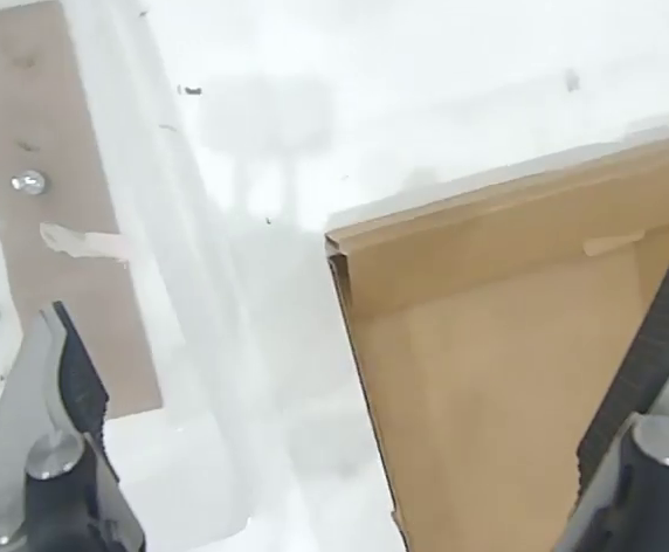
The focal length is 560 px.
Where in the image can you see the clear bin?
(122, 66)

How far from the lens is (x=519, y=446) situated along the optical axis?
0.337 meters

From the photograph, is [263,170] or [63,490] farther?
[263,170]

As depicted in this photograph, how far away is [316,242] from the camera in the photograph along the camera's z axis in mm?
308

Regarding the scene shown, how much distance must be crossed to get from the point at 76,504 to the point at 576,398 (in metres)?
0.322

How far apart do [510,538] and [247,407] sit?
184 millimetres

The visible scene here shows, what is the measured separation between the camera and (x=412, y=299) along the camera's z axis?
297 mm

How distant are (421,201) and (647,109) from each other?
0.142 meters

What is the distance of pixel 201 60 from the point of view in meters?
0.284

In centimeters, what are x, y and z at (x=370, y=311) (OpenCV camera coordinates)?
(2.4, 1.8, 29.6)

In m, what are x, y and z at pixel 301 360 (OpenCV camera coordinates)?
(-0.014, 0.048, 0.319)

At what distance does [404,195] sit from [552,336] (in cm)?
12.2

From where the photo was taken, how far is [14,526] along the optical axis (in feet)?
0.264

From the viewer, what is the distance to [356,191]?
0.306m

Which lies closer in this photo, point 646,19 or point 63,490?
point 63,490

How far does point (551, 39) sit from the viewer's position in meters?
0.303

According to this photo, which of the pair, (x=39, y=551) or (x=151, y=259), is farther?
(x=151, y=259)

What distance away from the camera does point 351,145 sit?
0.987 ft
